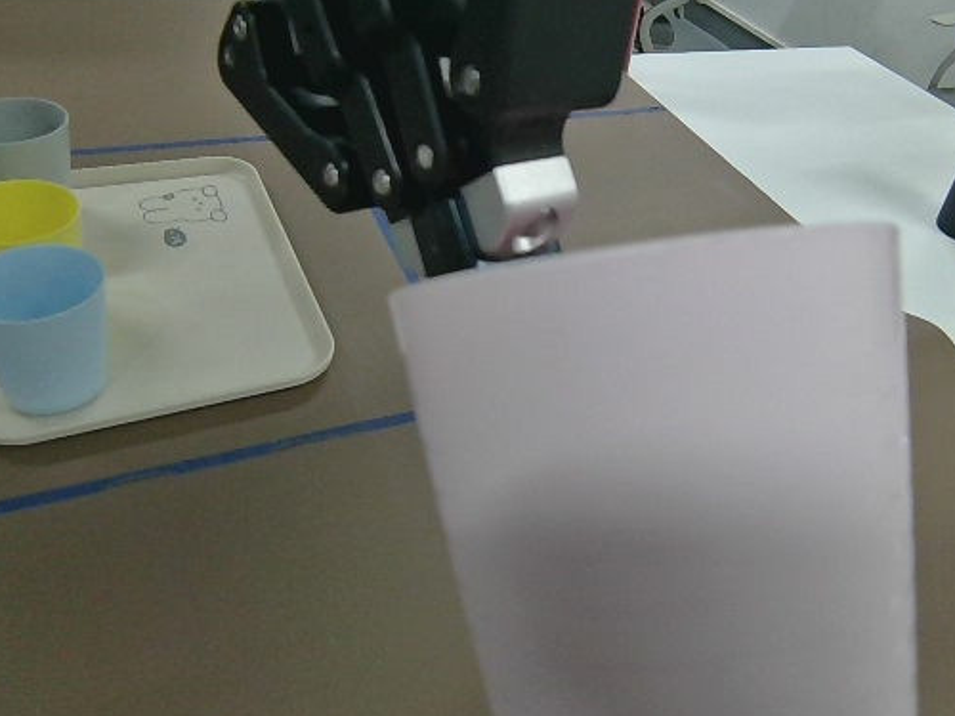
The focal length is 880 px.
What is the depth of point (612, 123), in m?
1.012
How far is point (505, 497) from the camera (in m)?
0.142
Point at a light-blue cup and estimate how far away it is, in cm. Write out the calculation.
Position in the image: (33, 304)
Edges: (30, 248), (39, 415)
Apparent span = √((39 - 30)² + (415 - 248)²) = 167 px
Actual span ≈ 10.2 cm
Depth = focal length × actual span / apparent span = 880 × 10.2 / 167 = 53.7 cm
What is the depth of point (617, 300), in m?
0.130
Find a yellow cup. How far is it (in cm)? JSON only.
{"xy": [12, 212], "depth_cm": 59.2}
